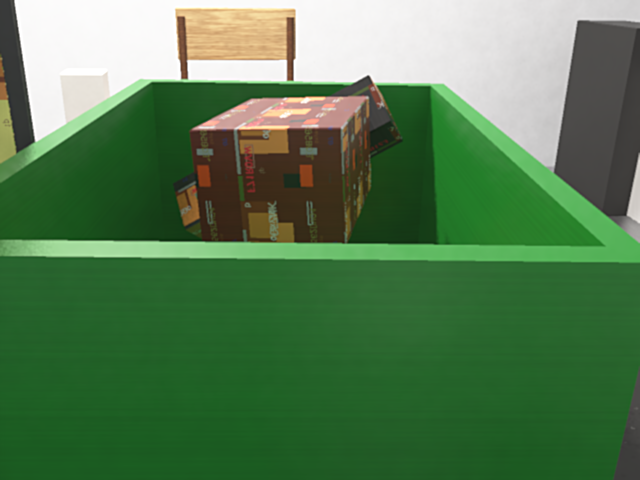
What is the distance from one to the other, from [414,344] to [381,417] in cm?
3.2

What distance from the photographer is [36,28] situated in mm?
2926

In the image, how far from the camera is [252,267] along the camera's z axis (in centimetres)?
21.1

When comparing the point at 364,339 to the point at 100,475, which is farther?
the point at 100,475

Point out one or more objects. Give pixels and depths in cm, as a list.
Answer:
- box (283, 170): 35.3 cm

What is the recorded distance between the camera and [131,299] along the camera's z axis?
215mm

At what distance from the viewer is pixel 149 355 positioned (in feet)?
0.732

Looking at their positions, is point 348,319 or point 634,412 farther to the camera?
point 634,412

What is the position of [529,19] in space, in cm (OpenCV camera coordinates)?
(105.5, -111.1, 330.6)

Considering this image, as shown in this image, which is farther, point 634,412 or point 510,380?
point 634,412

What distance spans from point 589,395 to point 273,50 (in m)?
2.268

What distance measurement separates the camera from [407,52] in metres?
3.259

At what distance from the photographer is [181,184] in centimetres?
52.8

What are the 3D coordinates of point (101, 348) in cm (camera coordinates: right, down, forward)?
(-7.4, 3.7, 22.2)

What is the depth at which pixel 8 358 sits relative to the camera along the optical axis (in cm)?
22.3

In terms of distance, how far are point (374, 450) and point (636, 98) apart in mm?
2840

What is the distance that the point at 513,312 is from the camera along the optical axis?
0.219 metres

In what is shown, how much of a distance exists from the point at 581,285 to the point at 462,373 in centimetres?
5.0
